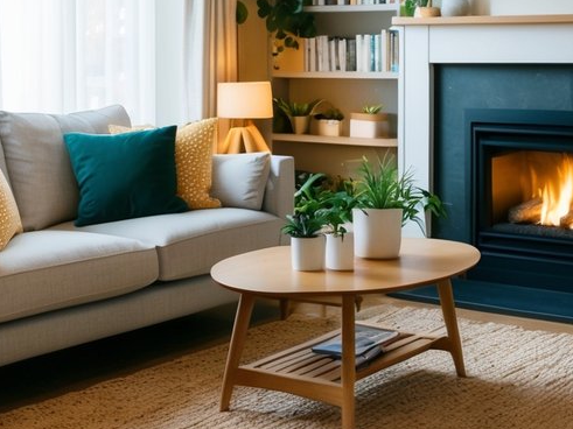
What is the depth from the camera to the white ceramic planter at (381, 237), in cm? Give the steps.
Edges: (378, 208), (378, 260)
True span parallel to the image plane ~ 16.7 cm
Span in pixels = 260 - 208 = 52 px
Focal length ~ 1090 px
Depth = focal length * true span / span in pixels = 1090 * 16.7 / 52 = 350.1 cm
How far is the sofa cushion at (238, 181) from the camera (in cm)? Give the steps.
Edges: (212, 181), (268, 181)
True span parallel to the image plane ~ 23.3 cm
Span in pixels = 268 - 212 = 56 px
Depth = focal length * true span / span in pixels = 1090 * 23.3 / 56 = 453.5 cm
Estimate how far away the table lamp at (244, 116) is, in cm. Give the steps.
Edges: (244, 82), (245, 153)
True span parallel to the image plane ~ 35.5 cm
Span in pixels = sqrt((245 - 244)**2 + (153 - 82)**2) = 71 px
Depth = focal length * true span / span in pixels = 1090 * 35.5 / 71 = 545.0 cm
